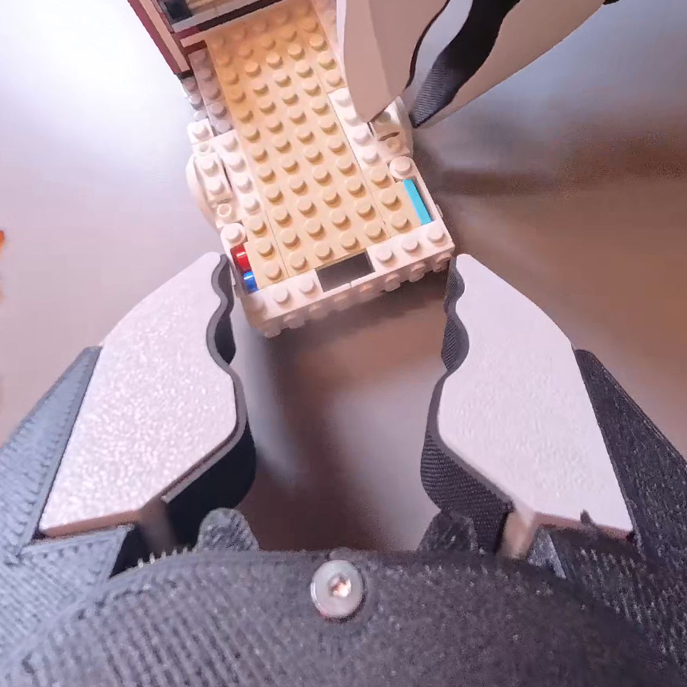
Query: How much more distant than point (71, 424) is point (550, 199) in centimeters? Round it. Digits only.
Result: 7
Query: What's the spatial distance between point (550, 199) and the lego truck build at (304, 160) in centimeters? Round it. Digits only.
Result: 8
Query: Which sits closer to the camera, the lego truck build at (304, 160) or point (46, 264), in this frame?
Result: lego truck build at (304, 160)
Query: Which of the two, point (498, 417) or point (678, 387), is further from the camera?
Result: point (678, 387)
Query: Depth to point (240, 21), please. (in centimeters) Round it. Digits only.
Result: 14
